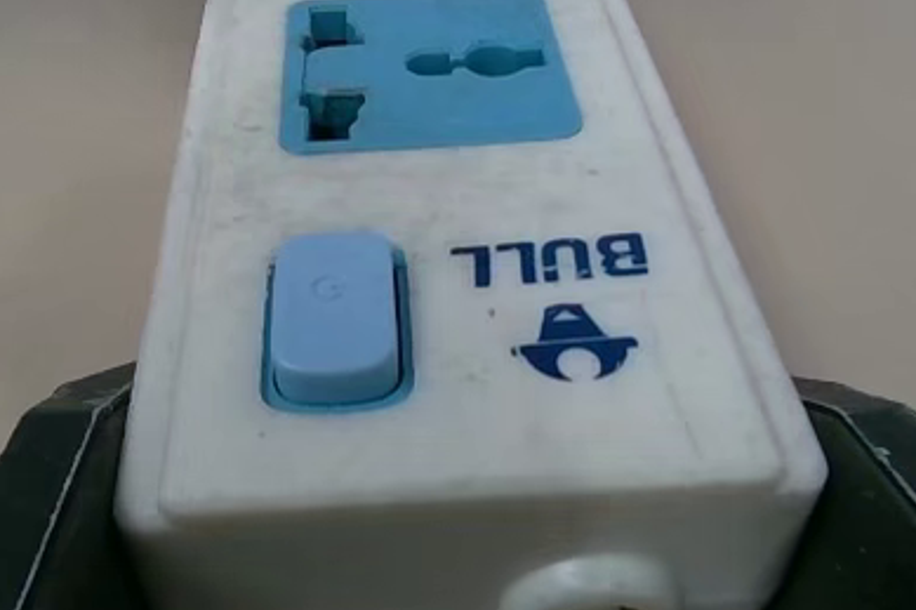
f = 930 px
- If the blue switch were tagged 'large' and the power strip tagged 'small', would the tags be wrong?
= yes
- If a sorter got both items wrong, which would it have put in the 'small' bin: the power strip or the blue switch?
= the power strip
